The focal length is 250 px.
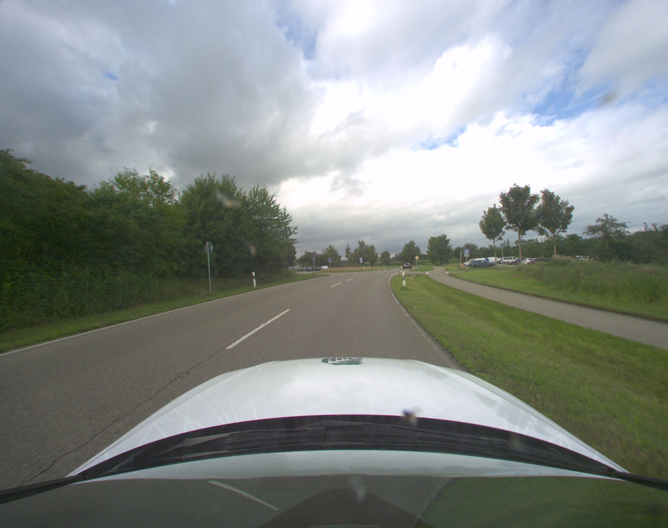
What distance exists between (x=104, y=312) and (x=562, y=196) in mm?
34624

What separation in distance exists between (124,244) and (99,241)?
144cm

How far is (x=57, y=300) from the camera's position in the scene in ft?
24.2

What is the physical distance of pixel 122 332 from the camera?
564 centimetres

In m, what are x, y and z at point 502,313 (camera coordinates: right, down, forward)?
(4.92, 1.51, 7.49)

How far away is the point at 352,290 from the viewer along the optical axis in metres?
14.3

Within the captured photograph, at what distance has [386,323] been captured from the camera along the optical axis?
6.40 meters

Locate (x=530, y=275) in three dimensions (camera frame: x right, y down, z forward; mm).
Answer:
(13933, 943, 18127)

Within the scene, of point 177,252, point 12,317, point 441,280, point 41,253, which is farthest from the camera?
point 441,280

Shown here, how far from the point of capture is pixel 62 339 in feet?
16.8

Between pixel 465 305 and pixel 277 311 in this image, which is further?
pixel 465 305

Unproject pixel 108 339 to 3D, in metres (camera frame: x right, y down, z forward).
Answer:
(-4.81, 1.58, 5.21)

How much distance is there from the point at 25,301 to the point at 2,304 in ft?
2.02

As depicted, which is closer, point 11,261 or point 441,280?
point 11,261

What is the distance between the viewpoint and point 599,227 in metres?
27.3

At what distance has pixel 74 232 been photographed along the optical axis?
9.68 meters

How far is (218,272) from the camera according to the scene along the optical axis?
57.7ft

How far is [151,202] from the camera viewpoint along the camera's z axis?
12.8 meters

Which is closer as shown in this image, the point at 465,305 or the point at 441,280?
the point at 465,305

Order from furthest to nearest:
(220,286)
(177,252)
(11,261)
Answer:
(220,286) → (177,252) → (11,261)

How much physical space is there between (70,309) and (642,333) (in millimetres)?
15038

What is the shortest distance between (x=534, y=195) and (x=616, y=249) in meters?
16.8

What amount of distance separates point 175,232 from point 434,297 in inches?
603
